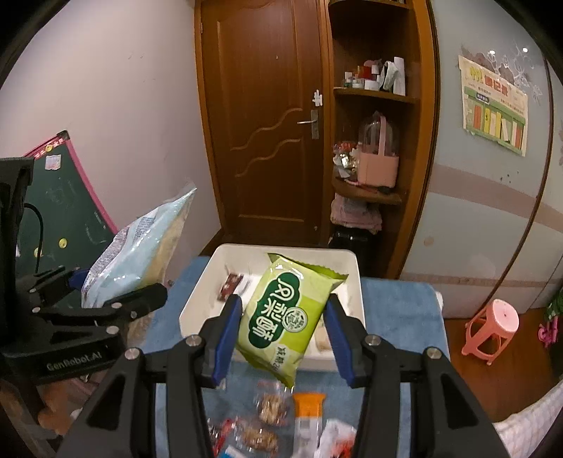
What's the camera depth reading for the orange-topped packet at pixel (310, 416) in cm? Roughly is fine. 25 cm.
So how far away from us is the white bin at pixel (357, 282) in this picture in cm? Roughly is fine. 39 cm.
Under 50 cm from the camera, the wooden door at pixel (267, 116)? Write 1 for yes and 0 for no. 0
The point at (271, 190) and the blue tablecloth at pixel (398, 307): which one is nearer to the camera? The blue tablecloth at pixel (398, 307).
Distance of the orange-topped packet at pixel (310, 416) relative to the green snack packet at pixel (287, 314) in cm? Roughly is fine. 27 cm.
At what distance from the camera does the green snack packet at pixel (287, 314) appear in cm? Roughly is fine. 11 cm.
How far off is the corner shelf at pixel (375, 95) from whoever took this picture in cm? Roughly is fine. 56 cm.
